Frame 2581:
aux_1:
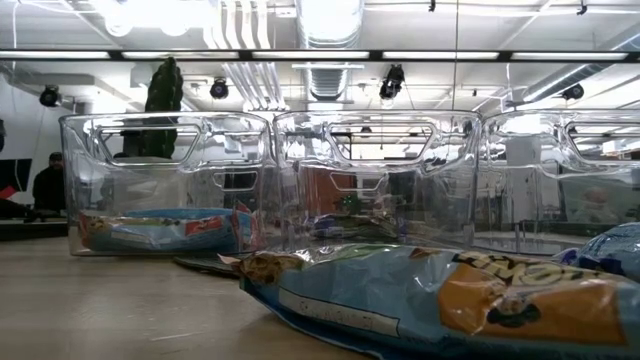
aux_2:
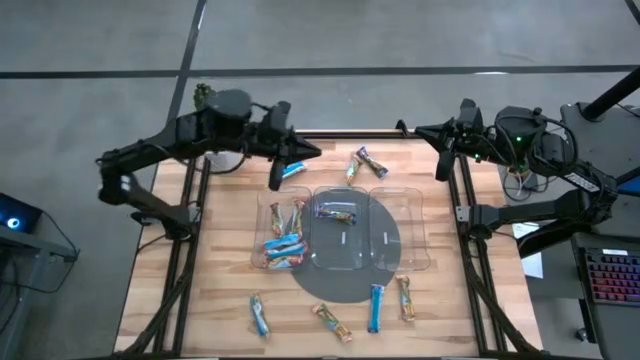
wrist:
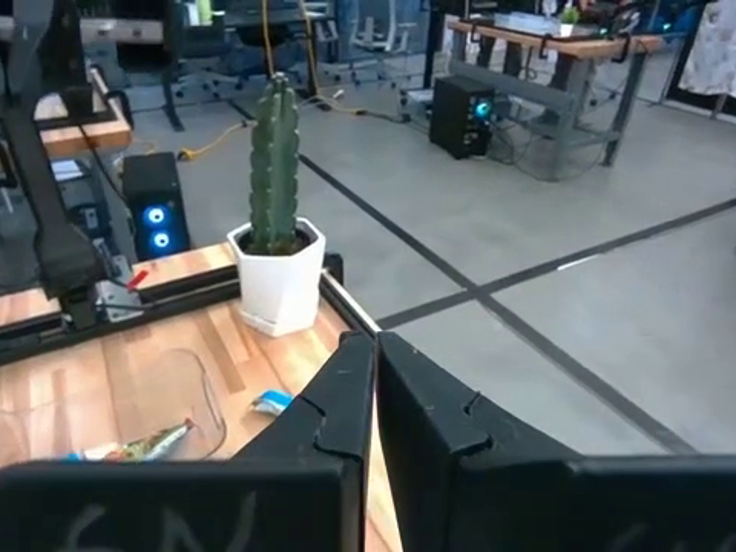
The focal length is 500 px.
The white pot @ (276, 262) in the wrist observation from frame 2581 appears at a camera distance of 0.7m.
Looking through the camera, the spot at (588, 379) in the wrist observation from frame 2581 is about 1.9m away.
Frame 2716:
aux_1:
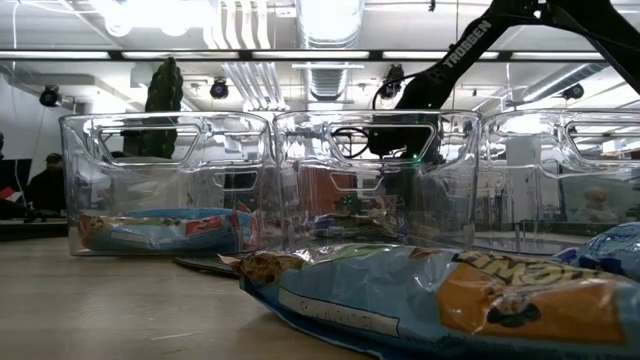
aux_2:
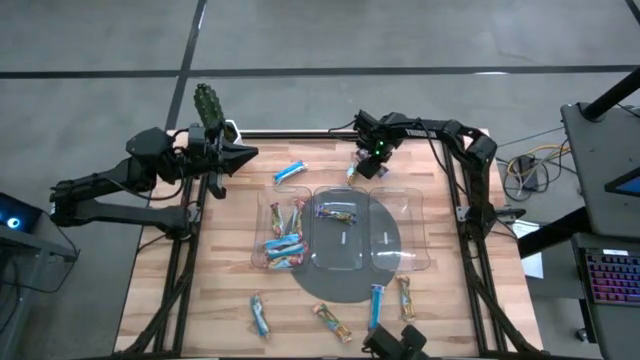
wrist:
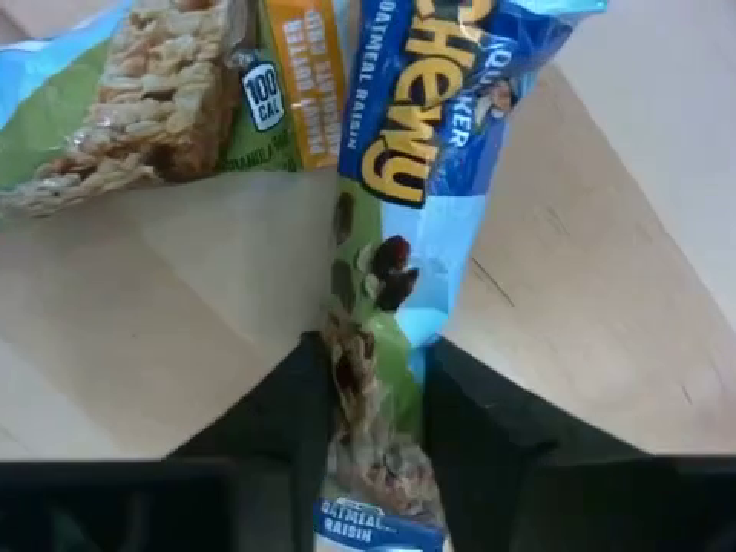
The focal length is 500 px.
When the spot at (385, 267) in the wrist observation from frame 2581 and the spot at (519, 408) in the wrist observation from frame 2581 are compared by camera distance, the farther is the spot at (385, 267) in the wrist observation from frame 2581.
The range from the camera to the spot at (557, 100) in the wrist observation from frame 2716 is 0.1m.
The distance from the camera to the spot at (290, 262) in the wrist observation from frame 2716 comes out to 0.1m.
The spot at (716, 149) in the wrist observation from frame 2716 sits 0.1m from the camera.
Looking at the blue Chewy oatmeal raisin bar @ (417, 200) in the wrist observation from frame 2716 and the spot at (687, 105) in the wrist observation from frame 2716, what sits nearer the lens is the blue Chewy oatmeal raisin bar @ (417, 200) in the wrist observation from frame 2716.
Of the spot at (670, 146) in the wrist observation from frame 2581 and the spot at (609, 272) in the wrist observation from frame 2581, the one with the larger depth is the spot at (670, 146) in the wrist observation from frame 2581.
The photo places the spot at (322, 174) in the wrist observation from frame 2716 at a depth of 0.1m.
